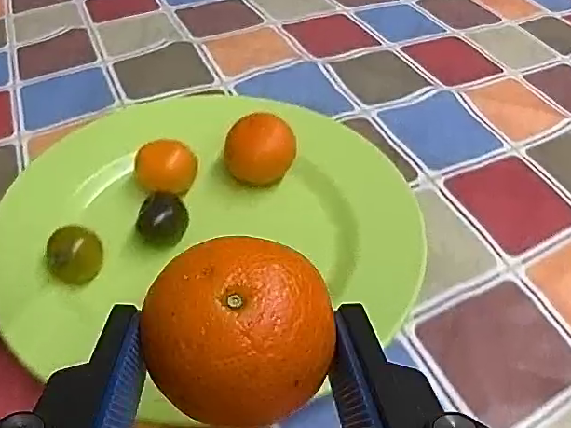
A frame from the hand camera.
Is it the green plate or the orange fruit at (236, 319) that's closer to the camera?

It looks like the orange fruit is nearer.

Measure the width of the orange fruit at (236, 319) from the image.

My estimate is 1.4 inches.

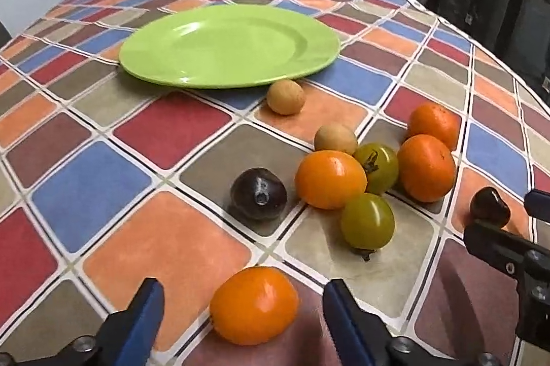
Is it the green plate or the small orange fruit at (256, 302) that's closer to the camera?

It looks like the small orange fruit is nearer.

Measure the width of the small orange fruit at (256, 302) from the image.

My estimate is 1.4 inches.

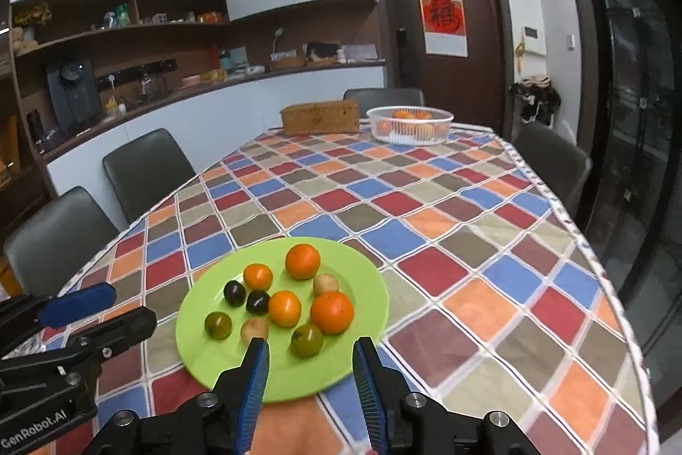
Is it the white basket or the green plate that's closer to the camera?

It looks like the green plate is nearer.

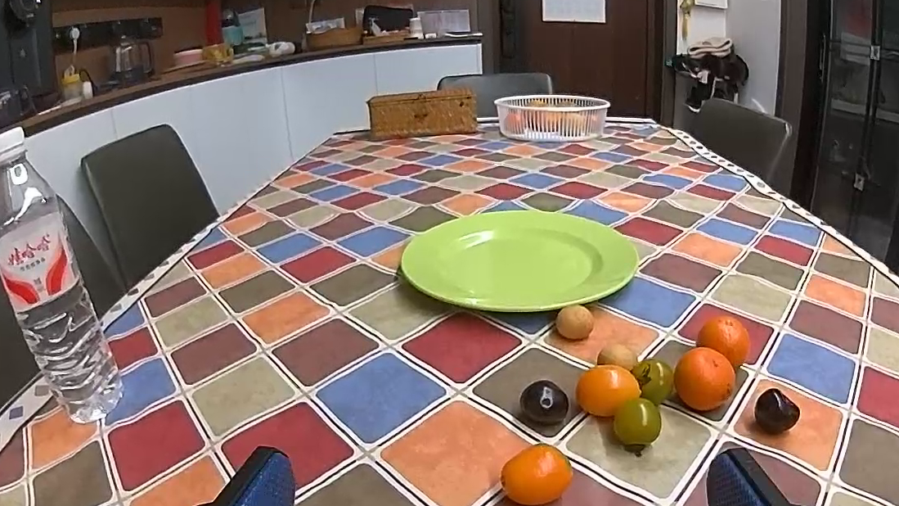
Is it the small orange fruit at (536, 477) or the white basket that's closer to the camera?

It looks like the small orange fruit is nearer.

